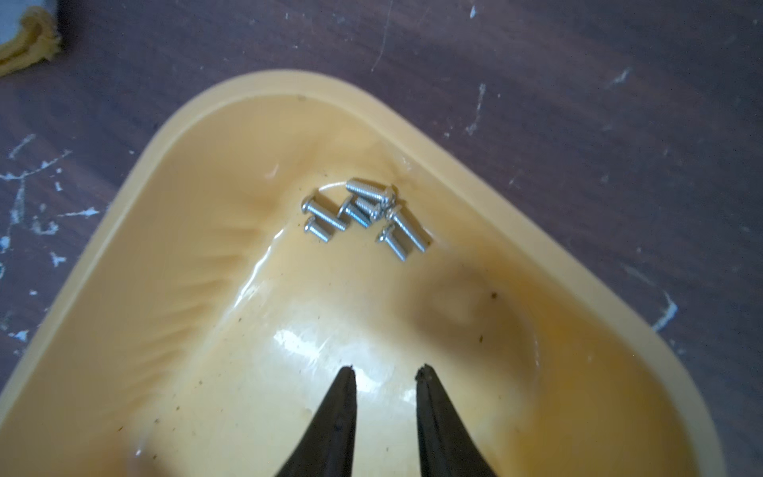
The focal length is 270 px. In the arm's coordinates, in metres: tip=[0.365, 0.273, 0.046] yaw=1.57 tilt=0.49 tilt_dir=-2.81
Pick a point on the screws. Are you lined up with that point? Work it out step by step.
Screws: pixel (363, 213)
Where the gripper would land: (394, 347)
Offset right in the image: about -0.014 m
Offset up in the image: about 0.060 m
Image right, in the arm's axes = (cos(yaw), sin(yaw)) = (cos(1.57), sin(1.57)) = (0.001, 1.000)
Image up, in the arm's axes = (-sin(yaw), cos(yaw)) = (-1.000, 0.001)
Move = offset right * image right + offset up * image up = -0.014 * (0.001, 1.000) + 0.060 * (-1.000, 0.001) = (-0.060, -0.014) m
Target = tip + move = (0.365, 0.273) + (-0.060, -0.014) = (0.305, 0.259) m
Length of the move = sqrt((-0.060)^2 + (-0.014)^2) = 0.062 m
Lined up (within 0.02 m)? 0.062 >= 0.02, so no
